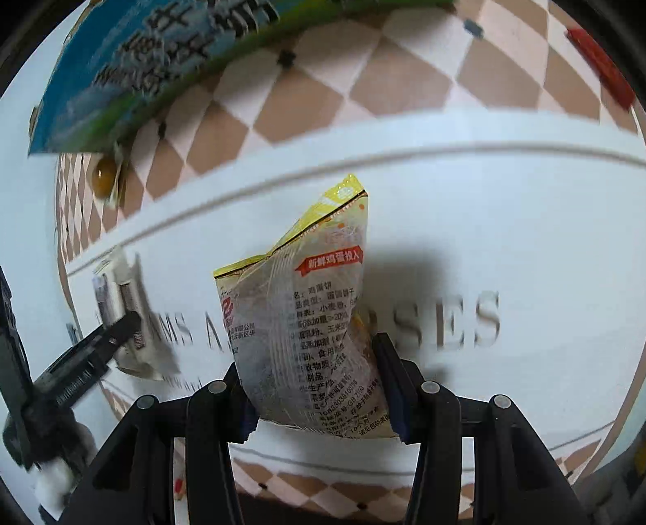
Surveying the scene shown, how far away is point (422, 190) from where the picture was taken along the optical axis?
10.4cm

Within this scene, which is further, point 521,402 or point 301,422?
point 521,402

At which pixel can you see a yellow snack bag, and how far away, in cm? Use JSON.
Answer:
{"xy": [308, 323], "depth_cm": 7.5}

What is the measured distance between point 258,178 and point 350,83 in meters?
0.071

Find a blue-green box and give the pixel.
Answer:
[161, 57]

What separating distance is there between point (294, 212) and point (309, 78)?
0.077 metres

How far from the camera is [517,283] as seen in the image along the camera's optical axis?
9.5cm

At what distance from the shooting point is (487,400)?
0.107 meters

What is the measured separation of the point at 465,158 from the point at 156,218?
206 millimetres

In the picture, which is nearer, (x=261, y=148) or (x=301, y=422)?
(x=301, y=422)

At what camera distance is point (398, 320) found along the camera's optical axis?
11.8cm

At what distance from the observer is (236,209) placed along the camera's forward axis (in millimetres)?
137

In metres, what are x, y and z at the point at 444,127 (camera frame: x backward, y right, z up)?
(-0.095, 0.056, 0.063)

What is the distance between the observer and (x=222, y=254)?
145 millimetres

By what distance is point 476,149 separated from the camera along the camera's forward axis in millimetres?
92

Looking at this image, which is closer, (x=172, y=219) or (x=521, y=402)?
(x=521, y=402)

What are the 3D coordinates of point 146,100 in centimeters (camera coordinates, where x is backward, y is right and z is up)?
(-13.0, -13.8, 12.9)

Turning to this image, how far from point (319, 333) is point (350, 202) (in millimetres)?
53

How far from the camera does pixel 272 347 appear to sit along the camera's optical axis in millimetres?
75
